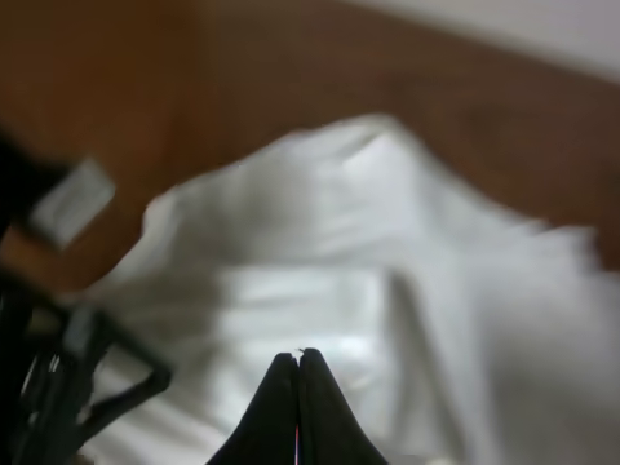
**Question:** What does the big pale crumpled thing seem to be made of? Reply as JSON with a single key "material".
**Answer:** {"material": "fabric"}

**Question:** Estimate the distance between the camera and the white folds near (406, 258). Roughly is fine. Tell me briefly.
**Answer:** Roughly 276 millimeters from the viewpoint.

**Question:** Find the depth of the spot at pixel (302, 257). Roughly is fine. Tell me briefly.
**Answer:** Roughly 290 millimeters.

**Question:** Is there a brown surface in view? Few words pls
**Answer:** yes, brown surface visible

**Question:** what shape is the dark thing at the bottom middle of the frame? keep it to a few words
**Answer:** pointed, tapering upward

